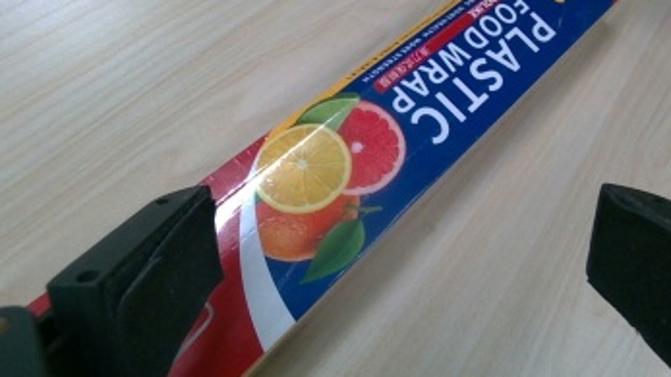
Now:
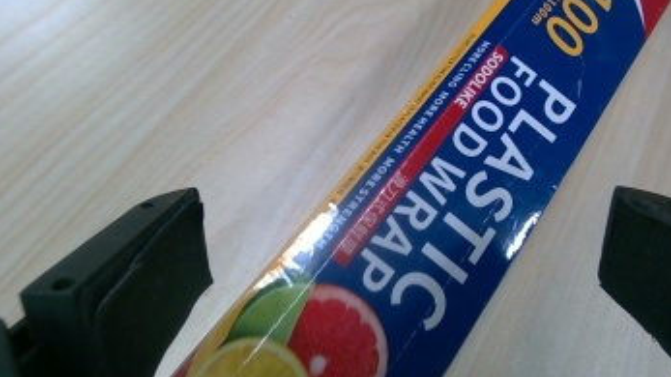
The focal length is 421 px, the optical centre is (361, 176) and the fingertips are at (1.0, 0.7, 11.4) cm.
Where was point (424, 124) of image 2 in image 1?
[444, 23]
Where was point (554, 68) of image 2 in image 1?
[543, 7]
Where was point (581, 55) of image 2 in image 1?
[563, 3]
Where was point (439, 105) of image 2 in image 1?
[457, 13]
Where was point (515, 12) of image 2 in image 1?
out of view
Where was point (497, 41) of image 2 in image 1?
out of view
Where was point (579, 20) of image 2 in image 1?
out of view
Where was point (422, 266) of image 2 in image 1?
[434, 105]
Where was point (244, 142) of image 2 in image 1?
[296, 53]
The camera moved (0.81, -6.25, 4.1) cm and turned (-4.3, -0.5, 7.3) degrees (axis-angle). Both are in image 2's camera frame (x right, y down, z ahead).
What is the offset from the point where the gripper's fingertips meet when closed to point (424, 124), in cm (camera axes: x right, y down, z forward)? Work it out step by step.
In image 1: (444, 23)
Lens distortion: small
Corrected for the turn = (444, 23) rotated by (4.3, 0.5, -7.3) degrees = (428, -24)
Parallax in y = -24 - 124 = -148 px
Pixels from centre = -24 - 176 = -200 px
Depth = (focal length × move down - pixels from centre × move ahead) / parallax = (421 × (-6.25) - (-200) × 4.1) / (-148) = (-2631.25 - (-820)) / (-148) = -1811.25 / (-148) = 12.2 cm
Right of the camera = (x - centre x) × depth / focal length = (424 - 361) × 12.2 / 421 = 1.8 cm
Down from the camera = (y - centre y) × depth / focal length = (124 - 176) × 12.2 / 421 = -1.5 cm
Offset = (right, down, depth) - fingertips = (1.8, -1.5, 12.2) - (1.0, 0.7, 11.4) = (0.8, -2.2, 0.8) cm
Between the fingers? no
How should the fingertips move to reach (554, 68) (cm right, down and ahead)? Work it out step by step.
In image 1: (543, 7)
Lens distortion: small
Corrected for the turn = (543, 7) rotated by (4.3, 0.5, -7.3) degrees = (528, -55)
Parallax in y = -55 - 68 = -123 px
Pixels from centre = -55 - 176 = -231 px
Depth = (focal length × move down - pixels from centre × move ahead) / parallax = (421 × (-6.25) - (-231) × 4.1) / (-123) = (-2631.25 - (-947.1)) / (-123) = -1684.15 / (-123) = 13.7 cm
Right of the camera = (x - centre x) × depth / focal length = (554 - 361) × 13.7 / 421 = 6.3 cm
Down from the camera = (y - centre y) × depth / focal length = (68 - 176) × 13.7 / 421 = -3.5 cm
Offset = (right, down, depth) - fingertips = (6.3, -3.5, 13.7) - (1.0, 0.7, 11.4) = (5.3, -4.2, 2.3) cm
Between the fingers? no
